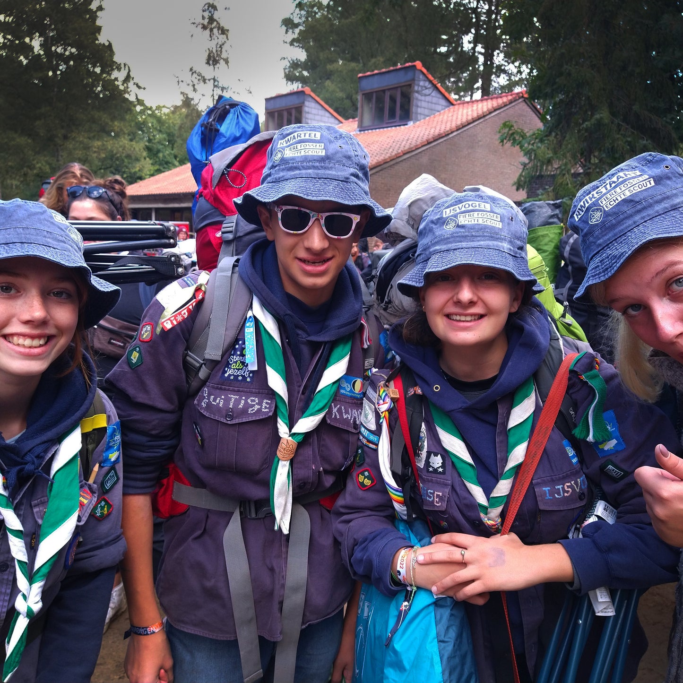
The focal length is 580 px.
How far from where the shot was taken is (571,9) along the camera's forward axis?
9.20 m

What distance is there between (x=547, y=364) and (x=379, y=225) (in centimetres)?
82

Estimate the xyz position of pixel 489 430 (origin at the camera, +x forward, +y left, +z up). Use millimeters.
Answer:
(1926, -490, -296)

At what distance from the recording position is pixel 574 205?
6.23 ft

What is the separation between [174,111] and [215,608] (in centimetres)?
4717

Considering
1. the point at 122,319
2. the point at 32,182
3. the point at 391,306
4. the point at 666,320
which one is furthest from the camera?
the point at 32,182

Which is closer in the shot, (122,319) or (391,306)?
(391,306)

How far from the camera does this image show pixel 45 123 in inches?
772

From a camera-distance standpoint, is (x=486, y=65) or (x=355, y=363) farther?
(x=486, y=65)

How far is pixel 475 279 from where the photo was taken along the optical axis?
1.92m

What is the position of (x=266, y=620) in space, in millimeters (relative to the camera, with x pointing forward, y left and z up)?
(2023, 262, -971)

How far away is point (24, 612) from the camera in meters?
1.67

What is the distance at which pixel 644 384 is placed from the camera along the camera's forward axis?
6.10ft

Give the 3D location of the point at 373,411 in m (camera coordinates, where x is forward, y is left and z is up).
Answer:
(2.05, -0.11, -0.25)

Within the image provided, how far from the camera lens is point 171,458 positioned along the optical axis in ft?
7.00

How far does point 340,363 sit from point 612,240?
3.14 feet

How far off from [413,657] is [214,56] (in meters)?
42.4

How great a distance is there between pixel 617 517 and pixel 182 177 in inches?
1068

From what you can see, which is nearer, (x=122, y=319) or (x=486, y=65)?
(x=122, y=319)

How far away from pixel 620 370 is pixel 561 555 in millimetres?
631

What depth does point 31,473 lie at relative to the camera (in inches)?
67.8

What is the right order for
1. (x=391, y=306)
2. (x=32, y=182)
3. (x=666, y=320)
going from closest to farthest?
1. (x=666, y=320)
2. (x=391, y=306)
3. (x=32, y=182)

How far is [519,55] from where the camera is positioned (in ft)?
34.0
